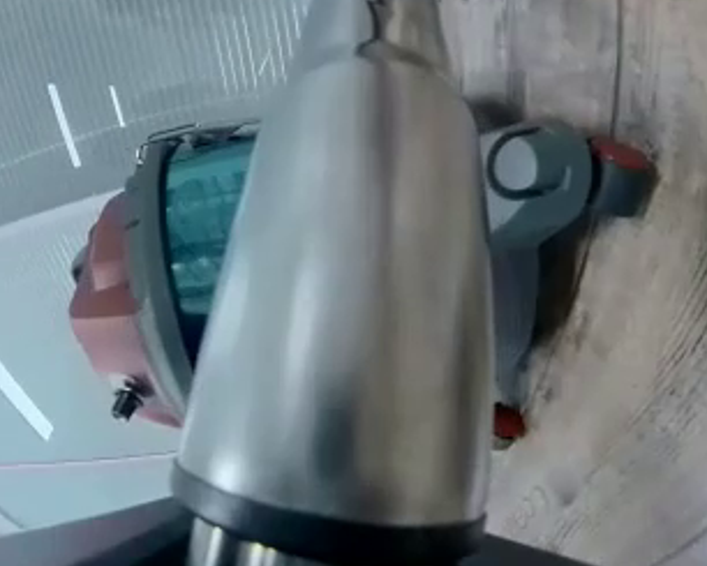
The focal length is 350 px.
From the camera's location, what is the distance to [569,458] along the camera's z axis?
29.3cm

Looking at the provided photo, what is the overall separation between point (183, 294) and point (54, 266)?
92.5cm

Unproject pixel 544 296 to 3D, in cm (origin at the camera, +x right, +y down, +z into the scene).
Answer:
(17.8, 1.0, 31.9)

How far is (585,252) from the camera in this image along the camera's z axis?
0.26 meters

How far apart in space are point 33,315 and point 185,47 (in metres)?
0.91

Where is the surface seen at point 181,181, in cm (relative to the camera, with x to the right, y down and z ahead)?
(-11.8, -7.5, 22.4)

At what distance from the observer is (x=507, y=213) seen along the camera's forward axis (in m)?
0.21

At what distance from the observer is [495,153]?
0.21 metres

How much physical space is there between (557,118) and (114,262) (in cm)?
36.5

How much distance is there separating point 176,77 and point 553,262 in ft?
2.67

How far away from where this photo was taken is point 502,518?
393 millimetres

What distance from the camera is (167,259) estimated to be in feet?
0.68

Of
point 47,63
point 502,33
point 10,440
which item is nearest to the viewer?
point 502,33

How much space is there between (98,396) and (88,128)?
3.054 feet

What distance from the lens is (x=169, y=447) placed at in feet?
4.00

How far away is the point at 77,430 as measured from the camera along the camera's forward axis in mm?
1067

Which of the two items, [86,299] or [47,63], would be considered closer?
[86,299]

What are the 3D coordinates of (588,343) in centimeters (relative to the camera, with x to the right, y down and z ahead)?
(19.6, 4.5, 27.2)

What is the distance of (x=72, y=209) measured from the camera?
72.5 cm

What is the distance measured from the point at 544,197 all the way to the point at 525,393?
0.24m

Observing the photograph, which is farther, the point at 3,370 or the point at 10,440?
the point at 10,440

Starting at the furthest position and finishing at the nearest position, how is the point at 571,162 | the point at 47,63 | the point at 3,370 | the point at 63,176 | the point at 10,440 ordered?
the point at 10,440 > the point at 3,370 > the point at 63,176 > the point at 47,63 > the point at 571,162

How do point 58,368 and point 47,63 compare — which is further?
point 58,368
